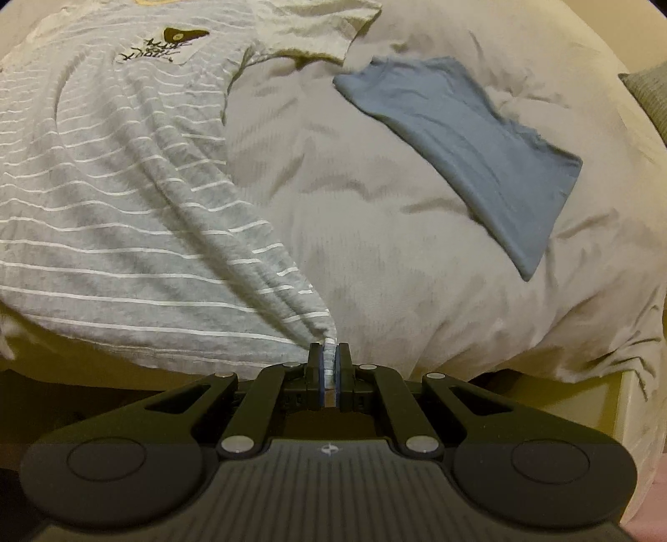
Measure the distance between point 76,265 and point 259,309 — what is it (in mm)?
115

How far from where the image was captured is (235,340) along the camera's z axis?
14.3cm

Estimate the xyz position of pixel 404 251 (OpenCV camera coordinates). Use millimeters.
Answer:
(46, -24, 218)

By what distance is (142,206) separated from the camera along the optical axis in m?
0.159

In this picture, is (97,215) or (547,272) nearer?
(97,215)

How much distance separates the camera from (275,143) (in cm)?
21.4

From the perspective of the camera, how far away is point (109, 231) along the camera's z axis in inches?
5.69

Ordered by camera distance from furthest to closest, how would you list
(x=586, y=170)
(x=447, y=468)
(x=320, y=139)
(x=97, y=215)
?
(x=586, y=170) > (x=320, y=139) > (x=97, y=215) > (x=447, y=468)

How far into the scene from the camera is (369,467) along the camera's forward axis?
51 mm

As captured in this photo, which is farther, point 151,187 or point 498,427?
point 151,187

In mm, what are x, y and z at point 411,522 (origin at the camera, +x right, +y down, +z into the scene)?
(11, 37, 38)

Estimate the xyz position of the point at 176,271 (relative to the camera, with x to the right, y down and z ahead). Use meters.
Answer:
(-0.087, -0.008, 0.152)

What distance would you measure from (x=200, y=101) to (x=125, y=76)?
0.093m

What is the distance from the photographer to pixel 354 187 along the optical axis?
0.222 meters

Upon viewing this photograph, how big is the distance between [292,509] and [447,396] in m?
0.048

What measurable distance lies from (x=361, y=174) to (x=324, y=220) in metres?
0.051

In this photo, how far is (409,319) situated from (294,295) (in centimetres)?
9.5

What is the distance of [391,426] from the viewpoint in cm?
6.3

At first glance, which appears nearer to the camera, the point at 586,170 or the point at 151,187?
the point at 151,187

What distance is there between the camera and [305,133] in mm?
224

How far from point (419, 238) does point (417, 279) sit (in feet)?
0.105

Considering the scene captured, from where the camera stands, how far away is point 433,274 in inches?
8.51

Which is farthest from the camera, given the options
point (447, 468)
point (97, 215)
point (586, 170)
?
point (586, 170)
